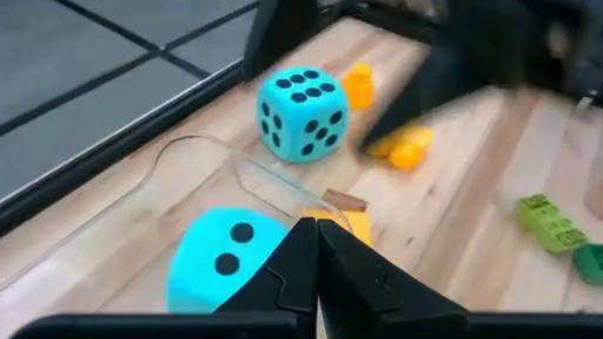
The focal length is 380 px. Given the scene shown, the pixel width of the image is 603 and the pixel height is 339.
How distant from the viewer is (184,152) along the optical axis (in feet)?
1.458

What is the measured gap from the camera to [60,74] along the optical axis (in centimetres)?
203.5

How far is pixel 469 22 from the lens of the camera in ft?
0.470

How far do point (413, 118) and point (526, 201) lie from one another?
316 millimetres

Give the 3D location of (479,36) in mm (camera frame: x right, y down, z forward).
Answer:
(65, -49, 142)

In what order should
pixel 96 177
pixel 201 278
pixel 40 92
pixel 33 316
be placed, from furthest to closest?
pixel 40 92 > pixel 96 177 > pixel 33 316 > pixel 201 278

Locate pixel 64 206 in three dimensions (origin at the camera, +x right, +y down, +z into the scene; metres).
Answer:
(-0.244, 0.038, 0.377)

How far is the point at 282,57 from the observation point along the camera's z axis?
0.221m

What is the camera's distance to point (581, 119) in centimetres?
55.3

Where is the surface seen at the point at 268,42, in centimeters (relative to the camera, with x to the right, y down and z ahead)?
(-1.8, -6.9, 20.7)

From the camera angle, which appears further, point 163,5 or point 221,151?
point 163,5

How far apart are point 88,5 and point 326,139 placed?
2.904 meters

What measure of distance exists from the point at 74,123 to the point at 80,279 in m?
1.747

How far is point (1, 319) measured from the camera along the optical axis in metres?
0.294

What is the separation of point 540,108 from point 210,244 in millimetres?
532

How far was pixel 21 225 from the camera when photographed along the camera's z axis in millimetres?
357

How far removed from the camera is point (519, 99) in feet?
1.895

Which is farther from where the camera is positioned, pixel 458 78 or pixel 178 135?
pixel 178 135

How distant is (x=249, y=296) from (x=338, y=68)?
0.572m

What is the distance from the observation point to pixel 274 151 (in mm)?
443

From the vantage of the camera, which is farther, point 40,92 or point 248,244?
point 40,92

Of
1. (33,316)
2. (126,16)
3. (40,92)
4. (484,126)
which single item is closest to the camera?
(33,316)

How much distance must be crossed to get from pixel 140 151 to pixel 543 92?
0.592 meters
